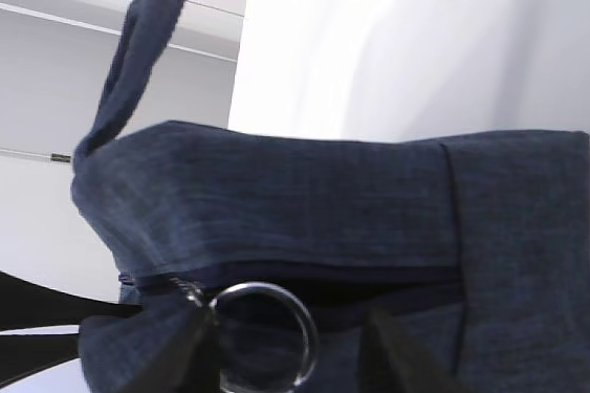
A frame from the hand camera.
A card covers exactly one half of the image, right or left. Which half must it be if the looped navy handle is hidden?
Left
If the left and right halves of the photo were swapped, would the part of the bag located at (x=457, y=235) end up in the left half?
Yes
